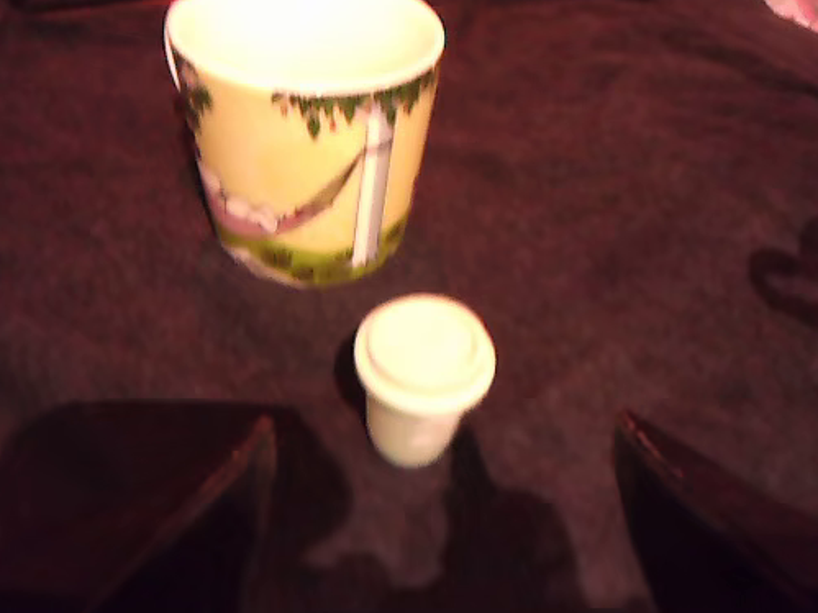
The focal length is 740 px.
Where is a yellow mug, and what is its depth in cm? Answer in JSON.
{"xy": [304, 66], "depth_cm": 26.6}
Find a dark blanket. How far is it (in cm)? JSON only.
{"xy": [654, 153], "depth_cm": 32.6}
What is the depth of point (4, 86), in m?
0.314
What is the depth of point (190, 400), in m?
0.216
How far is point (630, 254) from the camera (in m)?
0.279
